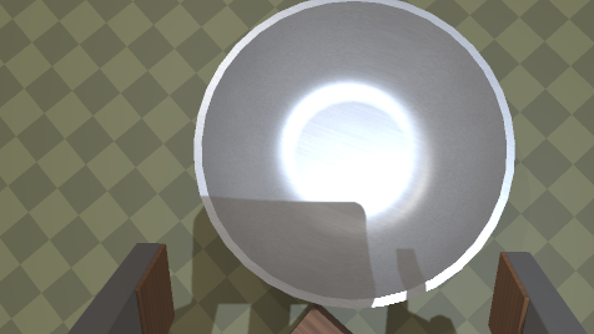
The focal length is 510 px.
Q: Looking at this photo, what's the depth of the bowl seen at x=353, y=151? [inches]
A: The camera is 8.7 inches from the bowl seen at x=353, y=151.
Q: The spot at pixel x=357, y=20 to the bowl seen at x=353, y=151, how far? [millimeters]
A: Approximately 55 millimeters.
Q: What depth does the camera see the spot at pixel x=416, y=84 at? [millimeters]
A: The depth is 217 millimeters.
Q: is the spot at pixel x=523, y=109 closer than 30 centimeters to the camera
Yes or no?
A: Yes.
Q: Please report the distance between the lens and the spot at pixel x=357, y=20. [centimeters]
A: About 20.9 centimeters.
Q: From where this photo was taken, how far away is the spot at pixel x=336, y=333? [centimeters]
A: The camera is 19.2 centimeters from the spot at pixel x=336, y=333.
